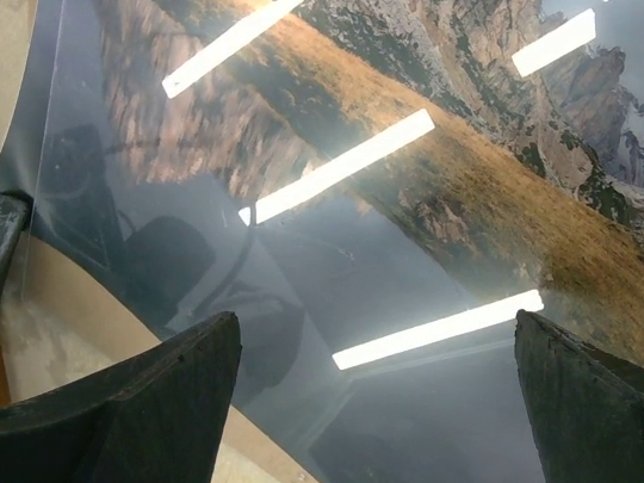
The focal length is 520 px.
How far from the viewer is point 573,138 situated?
0.138 metres

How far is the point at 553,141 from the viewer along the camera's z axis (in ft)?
0.461

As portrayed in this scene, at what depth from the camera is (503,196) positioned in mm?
153

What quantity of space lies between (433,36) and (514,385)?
11.8cm

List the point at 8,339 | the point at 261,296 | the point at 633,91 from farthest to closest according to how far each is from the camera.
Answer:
the point at 8,339 > the point at 261,296 > the point at 633,91

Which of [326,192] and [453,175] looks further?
[326,192]

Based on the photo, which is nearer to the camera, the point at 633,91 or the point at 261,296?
the point at 633,91

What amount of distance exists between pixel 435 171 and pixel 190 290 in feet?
0.434

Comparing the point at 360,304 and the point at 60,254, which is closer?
the point at 360,304

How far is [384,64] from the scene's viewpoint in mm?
159

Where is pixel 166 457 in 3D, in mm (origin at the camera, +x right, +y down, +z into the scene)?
(-29, 41, 102)

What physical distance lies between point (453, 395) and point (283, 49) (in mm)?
137

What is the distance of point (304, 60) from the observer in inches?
6.78

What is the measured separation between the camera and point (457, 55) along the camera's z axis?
146mm

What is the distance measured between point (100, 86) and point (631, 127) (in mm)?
203

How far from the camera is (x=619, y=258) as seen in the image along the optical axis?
0.465 feet

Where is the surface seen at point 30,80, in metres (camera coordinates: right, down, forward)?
(-0.132, -0.074, 0.250)

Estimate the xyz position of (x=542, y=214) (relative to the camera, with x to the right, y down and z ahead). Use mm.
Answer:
(66, -8, 149)

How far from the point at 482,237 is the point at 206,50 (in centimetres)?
11.8

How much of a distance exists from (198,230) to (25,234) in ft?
0.428

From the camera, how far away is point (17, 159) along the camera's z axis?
27.8 cm

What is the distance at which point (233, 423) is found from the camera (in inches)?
10.38

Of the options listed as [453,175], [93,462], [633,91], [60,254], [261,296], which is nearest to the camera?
[93,462]
